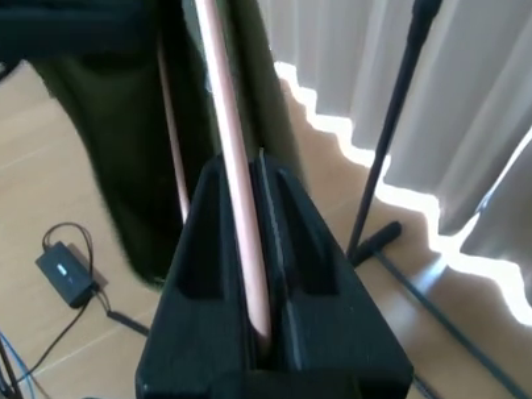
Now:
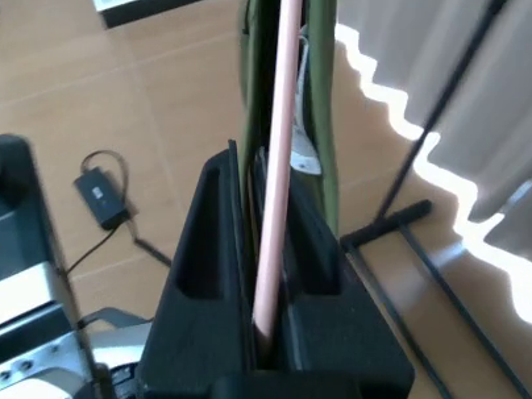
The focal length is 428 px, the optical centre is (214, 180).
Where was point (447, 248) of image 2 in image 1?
[426, 267]
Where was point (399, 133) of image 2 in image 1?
[352, 160]
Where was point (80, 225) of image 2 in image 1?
[49, 308]
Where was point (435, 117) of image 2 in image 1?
[387, 139]
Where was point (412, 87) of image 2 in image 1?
[356, 114]
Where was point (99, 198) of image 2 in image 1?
[65, 274]
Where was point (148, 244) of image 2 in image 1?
[122, 315]
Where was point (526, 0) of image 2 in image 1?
[448, 19]
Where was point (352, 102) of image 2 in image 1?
[303, 134]
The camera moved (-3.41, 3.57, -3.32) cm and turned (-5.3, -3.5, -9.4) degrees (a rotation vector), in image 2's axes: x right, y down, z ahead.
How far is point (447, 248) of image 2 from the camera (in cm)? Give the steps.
Match in image 1: (426, 267)
Lens distortion: small
Without the rotation = (426, 267) rotated by (5.3, 3.5, 9.4) degrees = (441, 264)
Parallax in y = 264 - 248 = 16 px
Pixels from centre = 264 - 180 = 84 px
Depth = (focal length * move down - pixels from centre * move ahead) / parallax = (428 * 3.57 - 84 * (-3.32)) / 16 = (1527.96 - (-278.88)) / 16 = 1806.84 / 16 = 112.9 cm
